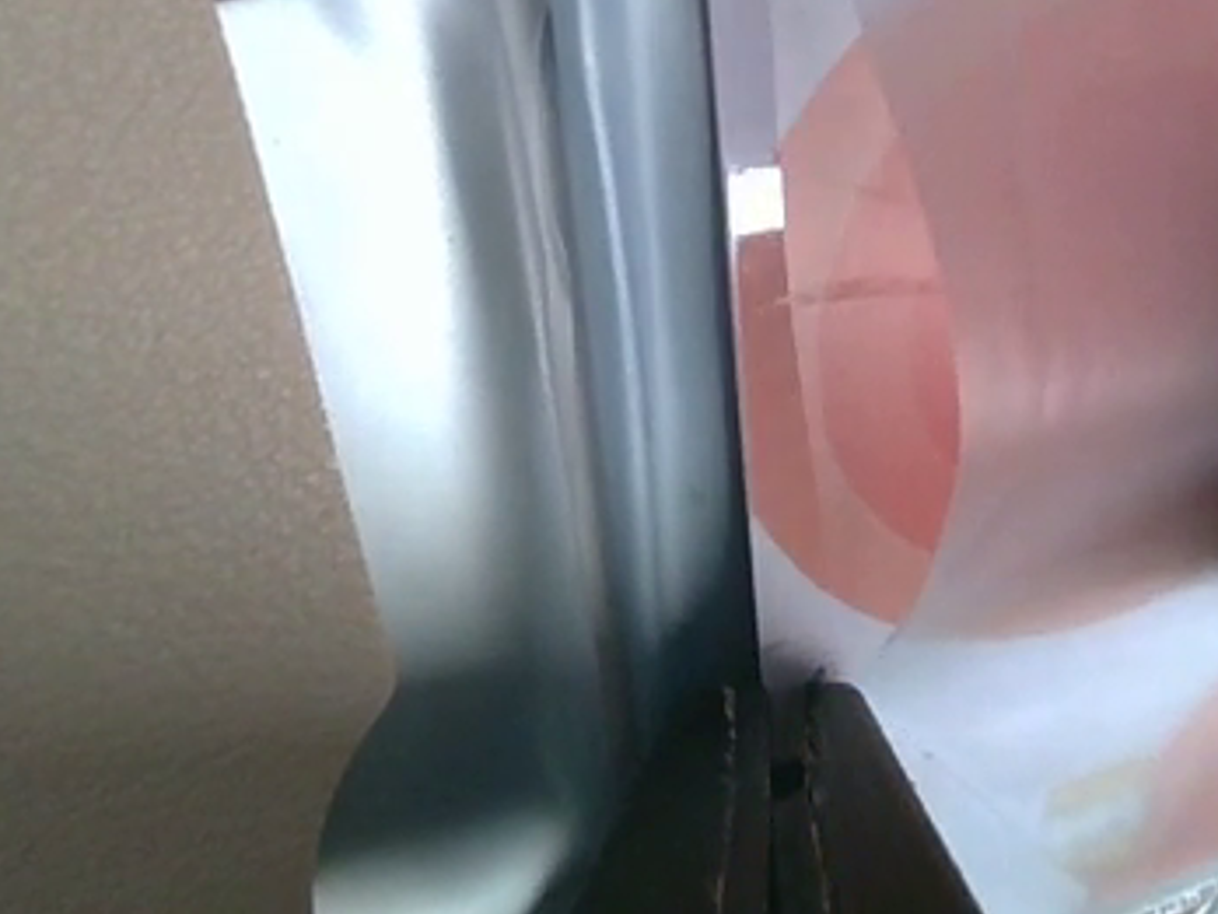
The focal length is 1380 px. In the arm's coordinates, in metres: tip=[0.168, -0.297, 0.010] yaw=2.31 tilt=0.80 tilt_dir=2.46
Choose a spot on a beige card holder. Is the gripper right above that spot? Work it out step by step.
Beige card holder: pixel (22, 667)
Spot straight below the gripper: (718, 735)
Gap right in the image ≈ -0.042 m
Gap up in the image ≈ 0.028 m
Image right, in the arm's axes = (cos(yaw), sin(yaw)) = (cos(2.31), sin(2.31)) = (-0.674, 0.739)
Image up, in the arm's axes = (-sin(yaw), cos(yaw)) = (-0.739, -0.674)
Move = gap right × image right + gap up × image up = -0.042 × (-0.674, 0.739) + 0.028 × (-0.739, -0.674) = (0.008, -0.050) m
New position = tip + move = (0.168, -0.297) + (0.008, -0.050) = (0.176, -0.347) m
Length of the move = √(0.008² + (-0.050)²) = 0.051 m
Lined up (within 0.02 m)? 0.051 ≥ 0.02, so no
